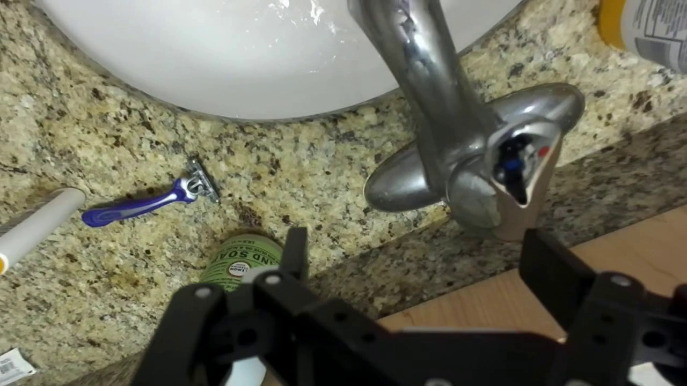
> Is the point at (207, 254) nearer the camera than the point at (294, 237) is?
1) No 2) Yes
1) No
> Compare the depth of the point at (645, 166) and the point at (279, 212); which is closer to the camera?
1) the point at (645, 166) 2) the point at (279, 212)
1) the point at (645, 166)
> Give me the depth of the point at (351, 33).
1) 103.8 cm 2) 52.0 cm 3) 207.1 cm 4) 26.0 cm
4) 26.0 cm
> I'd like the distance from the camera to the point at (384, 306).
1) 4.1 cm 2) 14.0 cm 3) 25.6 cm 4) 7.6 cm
3) 25.6 cm
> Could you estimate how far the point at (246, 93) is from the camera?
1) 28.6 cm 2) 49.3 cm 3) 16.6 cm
1) 28.6 cm
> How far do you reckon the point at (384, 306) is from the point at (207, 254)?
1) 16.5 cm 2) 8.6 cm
1) 16.5 cm
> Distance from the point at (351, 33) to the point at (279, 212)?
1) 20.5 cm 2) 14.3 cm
2) 14.3 cm
